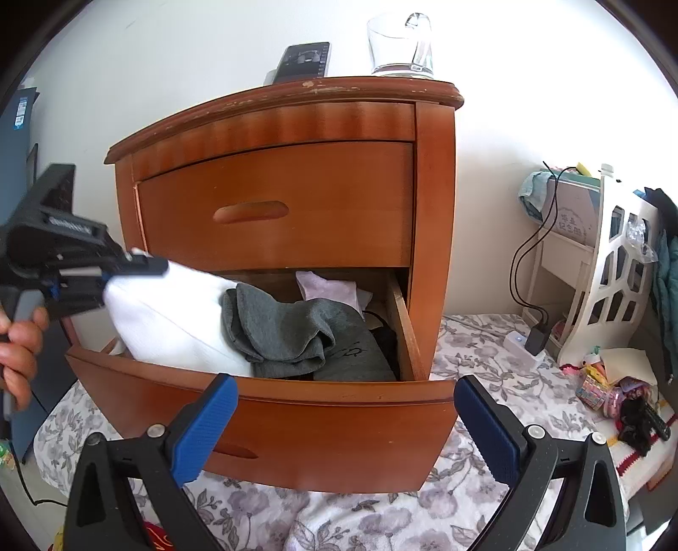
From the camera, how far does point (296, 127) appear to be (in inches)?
9.39

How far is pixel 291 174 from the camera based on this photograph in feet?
0.875

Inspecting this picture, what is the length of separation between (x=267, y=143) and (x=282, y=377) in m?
0.254

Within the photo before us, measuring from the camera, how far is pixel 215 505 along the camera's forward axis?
0.850 ft

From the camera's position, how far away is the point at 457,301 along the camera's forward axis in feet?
2.357

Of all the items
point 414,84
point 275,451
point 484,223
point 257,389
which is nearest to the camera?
point 257,389

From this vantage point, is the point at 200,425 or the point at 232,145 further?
the point at 232,145

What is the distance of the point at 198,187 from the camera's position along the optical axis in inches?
10.76

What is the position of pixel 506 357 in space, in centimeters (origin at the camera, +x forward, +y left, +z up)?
(53.2, -39.6, -14.2)

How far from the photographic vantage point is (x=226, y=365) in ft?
0.742

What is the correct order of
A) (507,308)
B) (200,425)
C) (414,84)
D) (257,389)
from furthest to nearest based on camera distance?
1. (507,308)
2. (414,84)
3. (257,389)
4. (200,425)

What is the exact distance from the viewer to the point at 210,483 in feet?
0.957

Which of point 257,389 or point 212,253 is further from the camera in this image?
point 212,253

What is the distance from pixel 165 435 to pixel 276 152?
286 millimetres

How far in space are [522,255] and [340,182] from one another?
651mm

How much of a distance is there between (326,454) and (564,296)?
3.074ft

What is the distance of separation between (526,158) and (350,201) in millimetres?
615

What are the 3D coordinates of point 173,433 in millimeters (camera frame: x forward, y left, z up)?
(61, 54, -43)

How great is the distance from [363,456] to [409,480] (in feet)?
0.220

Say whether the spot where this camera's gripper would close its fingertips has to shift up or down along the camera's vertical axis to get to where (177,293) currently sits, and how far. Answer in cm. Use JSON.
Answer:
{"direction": "up", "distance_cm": 4.2}

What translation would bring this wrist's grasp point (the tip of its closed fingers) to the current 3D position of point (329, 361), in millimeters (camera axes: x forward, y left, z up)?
(125, 16, -26)

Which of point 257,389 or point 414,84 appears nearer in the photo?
point 257,389

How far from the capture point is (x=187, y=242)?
0.308m

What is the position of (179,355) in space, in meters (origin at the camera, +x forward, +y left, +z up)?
(0.199, 0.150, -0.052)

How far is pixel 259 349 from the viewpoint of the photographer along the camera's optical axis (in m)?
0.244

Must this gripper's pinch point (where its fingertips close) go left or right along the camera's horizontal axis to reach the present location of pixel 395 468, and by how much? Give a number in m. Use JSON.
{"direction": "right", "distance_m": 0.041}

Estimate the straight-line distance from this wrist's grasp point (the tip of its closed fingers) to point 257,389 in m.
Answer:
0.057
